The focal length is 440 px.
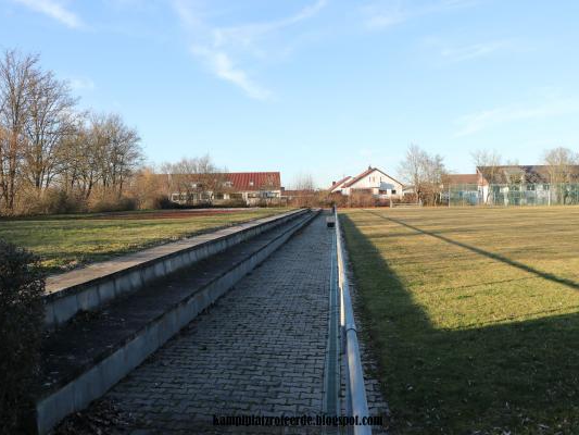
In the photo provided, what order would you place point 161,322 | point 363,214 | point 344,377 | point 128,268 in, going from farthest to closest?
point 363,214 > point 128,268 > point 161,322 > point 344,377

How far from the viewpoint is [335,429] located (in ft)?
11.1

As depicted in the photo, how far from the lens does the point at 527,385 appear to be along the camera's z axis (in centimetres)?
380

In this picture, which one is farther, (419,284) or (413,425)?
(419,284)

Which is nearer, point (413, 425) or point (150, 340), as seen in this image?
point (413, 425)

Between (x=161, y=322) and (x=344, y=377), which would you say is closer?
(x=344, y=377)

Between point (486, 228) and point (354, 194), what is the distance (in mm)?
52755

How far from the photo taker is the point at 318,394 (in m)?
4.01

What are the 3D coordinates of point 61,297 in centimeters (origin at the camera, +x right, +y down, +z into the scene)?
(-230, 81, 452)

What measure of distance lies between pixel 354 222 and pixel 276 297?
1067 inches

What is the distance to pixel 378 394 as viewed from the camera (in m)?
3.91

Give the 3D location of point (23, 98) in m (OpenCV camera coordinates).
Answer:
(-20.17, -9.01, 33.95)

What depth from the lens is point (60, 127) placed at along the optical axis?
119ft

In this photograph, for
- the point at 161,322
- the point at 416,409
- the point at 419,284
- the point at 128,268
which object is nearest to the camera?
the point at 416,409

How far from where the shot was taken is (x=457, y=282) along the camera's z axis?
8.82 metres

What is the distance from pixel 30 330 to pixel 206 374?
84.2 inches

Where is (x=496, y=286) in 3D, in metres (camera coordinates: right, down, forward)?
(3.85, 1.28, 8.15)

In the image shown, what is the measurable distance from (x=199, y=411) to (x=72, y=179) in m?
45.7

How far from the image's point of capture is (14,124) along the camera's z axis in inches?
1320

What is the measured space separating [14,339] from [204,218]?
79.6 ft

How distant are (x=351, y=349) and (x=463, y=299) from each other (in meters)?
5.00

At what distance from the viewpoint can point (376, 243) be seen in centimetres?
1775

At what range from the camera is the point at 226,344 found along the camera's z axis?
549 centimetres
